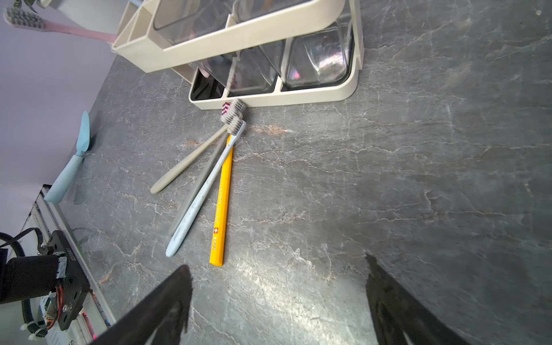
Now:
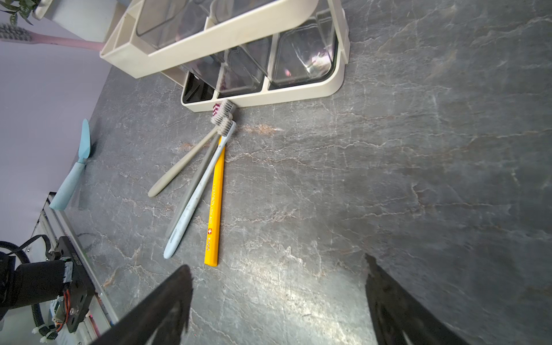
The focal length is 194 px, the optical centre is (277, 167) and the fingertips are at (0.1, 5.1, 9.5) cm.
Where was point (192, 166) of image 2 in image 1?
[198, 163]
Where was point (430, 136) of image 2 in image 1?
[444, 144]
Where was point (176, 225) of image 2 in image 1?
[180, 223]
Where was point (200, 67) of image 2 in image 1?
[211, 64]
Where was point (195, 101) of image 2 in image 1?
[203, 98]
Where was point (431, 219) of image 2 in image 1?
[443, 226]
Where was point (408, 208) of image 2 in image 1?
[421, 214]
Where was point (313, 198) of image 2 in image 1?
[324, 201]
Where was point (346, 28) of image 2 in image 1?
[361, 35]
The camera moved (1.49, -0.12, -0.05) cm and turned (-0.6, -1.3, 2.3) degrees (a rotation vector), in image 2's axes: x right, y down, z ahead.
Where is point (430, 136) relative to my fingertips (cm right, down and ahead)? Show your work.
Match in image 1: (444, 144)
Lens distortion: small
With the camera's turn undone = (444, 144) rotated by (0.6, 1.3, -2.3) degrees = (451, 135)
Parallax in x = 451 - 430 = 21 px
Pixels from centre = 451 - 277 = 174 px
Depth = (focal length * move right - pixels from centre * move ahead) / parallax = (194 * 1.49 - 174 * (-0.05)) / 21 = (289.06 - (-8.7)) / 21 = 297.76 / 21 = 14.2 cm
Right of the camera ≈ 11.3 cm
Down from the camera ≈ -2.1 cm
Offset = (right, down, depth) - fingertips = (11.3, -2.1, 14.2) - (0.1, 5.1, 9.5) = (11.2, -7.2, 4.7) cm
Between the fingers? no
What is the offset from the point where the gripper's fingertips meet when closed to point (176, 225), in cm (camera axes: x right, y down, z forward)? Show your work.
Match in image 1: (180, 223)
Lens distortion: small
With the camera's turn undone = (180, 223) rotated by (0.6, 1.3, -2.3) degrees = (188, 224)
Parallax in x = 188 - 176 = 12 px
Pixels from centre = 188 - 277 = -89 px
Depth = (focal length * move right - pixels from centre * move ahead) / parallax = (194 * 1.49 - (-89) * (-0.05)) / 12 = (289.06 - 4.45) / 12 = 284.61 / 12 = 23.7 cm
Right of the camera ≈ -12.3 cm
Down from the camera ≈ 6.6 cm
Offset = (right, down, depth) - fingertips = (-12.3, 6.6, 23.7) - (0.1, 5.1, 9.5) = (-12.4, 1.5, 14.2) cm
Between the fingers? no
